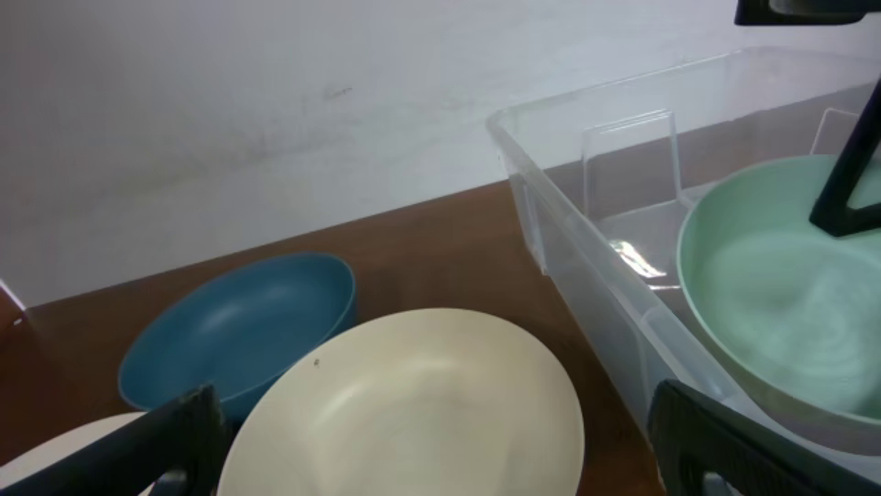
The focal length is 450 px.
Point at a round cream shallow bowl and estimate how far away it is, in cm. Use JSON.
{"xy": [427, 407], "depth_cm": 31.2}
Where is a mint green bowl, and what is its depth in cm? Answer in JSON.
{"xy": [781, 283], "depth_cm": 21.6}
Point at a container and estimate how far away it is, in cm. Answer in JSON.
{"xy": [620, 149], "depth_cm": 44.5}
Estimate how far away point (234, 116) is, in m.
0.536
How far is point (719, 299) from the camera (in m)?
0.221
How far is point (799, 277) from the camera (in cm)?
21.4
